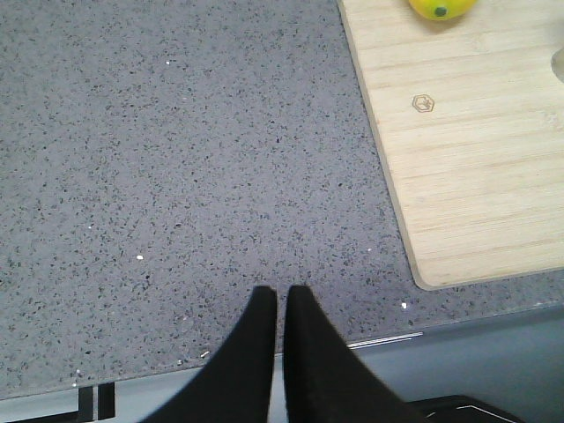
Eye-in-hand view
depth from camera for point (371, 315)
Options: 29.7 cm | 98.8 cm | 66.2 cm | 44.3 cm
29.7 cm

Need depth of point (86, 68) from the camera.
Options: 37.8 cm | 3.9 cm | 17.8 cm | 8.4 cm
37.8 cm

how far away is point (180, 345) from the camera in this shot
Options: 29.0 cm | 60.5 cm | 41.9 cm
29.0 cm

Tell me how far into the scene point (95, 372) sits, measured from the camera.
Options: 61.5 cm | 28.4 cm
28.4 cm

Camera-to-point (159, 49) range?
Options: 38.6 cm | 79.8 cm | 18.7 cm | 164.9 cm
38.6 cm

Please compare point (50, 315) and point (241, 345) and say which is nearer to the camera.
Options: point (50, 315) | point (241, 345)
point (241, 345)

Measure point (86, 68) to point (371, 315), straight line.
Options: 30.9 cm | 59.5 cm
30.9 cm

